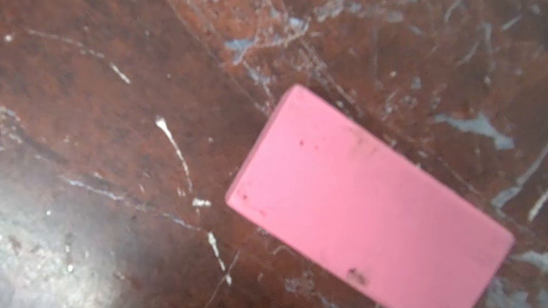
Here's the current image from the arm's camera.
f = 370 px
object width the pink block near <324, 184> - 2.8 cm
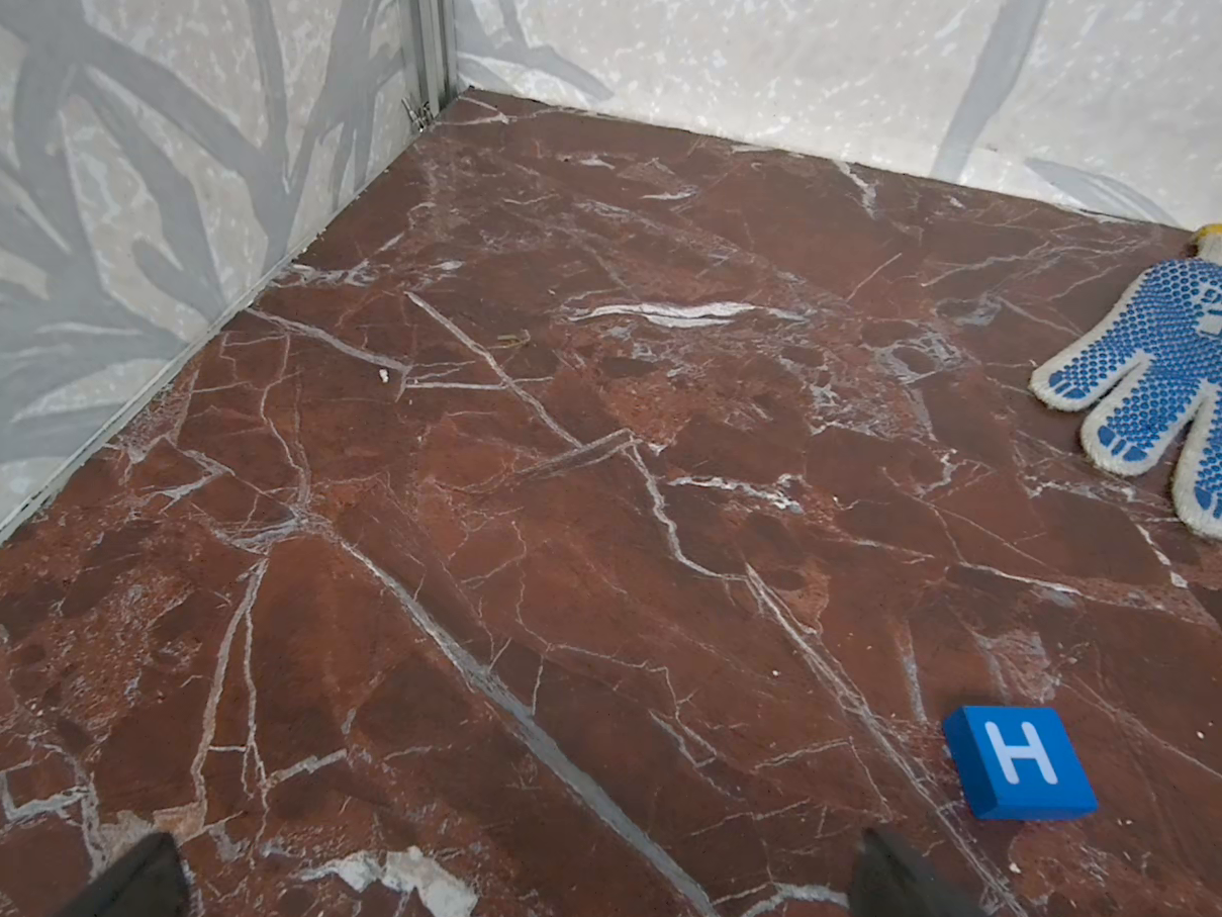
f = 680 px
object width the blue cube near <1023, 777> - 3.5 cm
